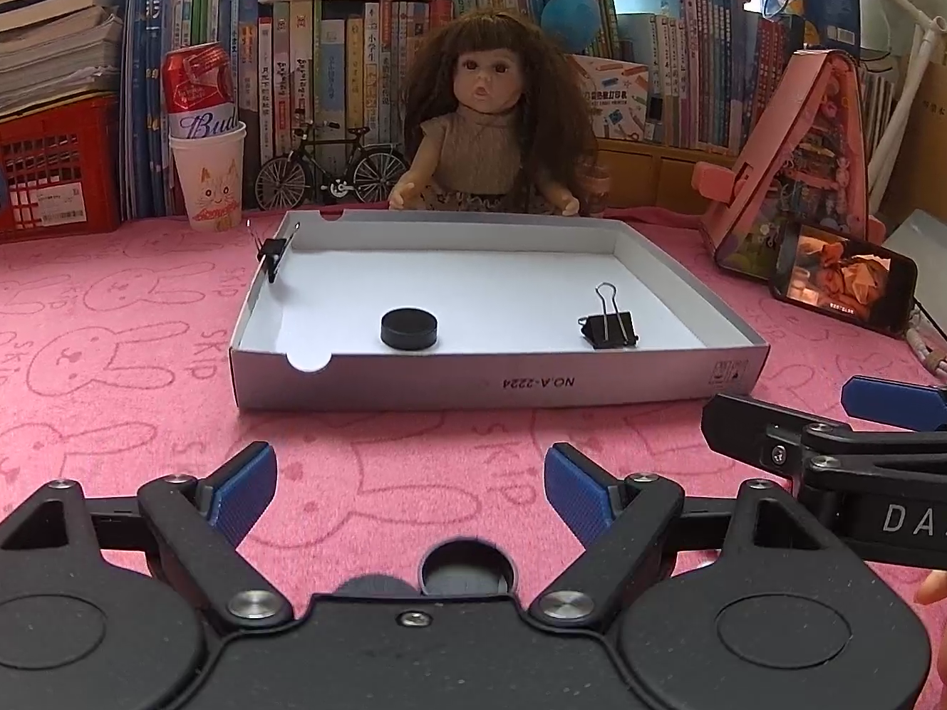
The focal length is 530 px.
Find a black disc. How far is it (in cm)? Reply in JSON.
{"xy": [410, 328], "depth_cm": 31.5}
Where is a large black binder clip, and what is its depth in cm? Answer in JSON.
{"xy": [608, 325], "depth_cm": 33.4}
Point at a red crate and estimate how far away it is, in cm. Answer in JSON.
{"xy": [5, 171], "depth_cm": 45.2}
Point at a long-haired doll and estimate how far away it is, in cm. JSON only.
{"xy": [482, 115], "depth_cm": 48.1}
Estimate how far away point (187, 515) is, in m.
0.08
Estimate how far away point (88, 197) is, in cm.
48.7
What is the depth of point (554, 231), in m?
0.47
